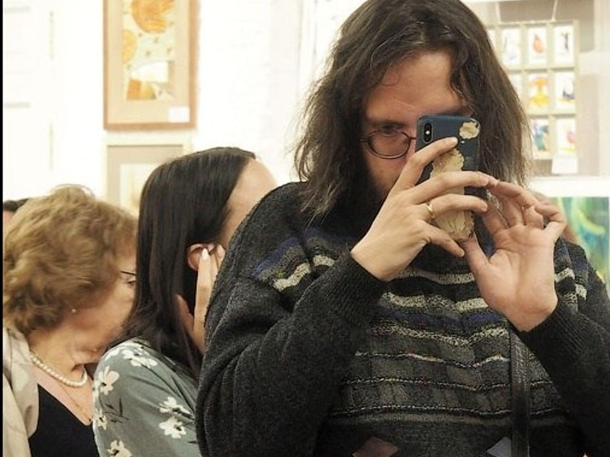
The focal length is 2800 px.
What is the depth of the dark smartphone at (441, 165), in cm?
329.0
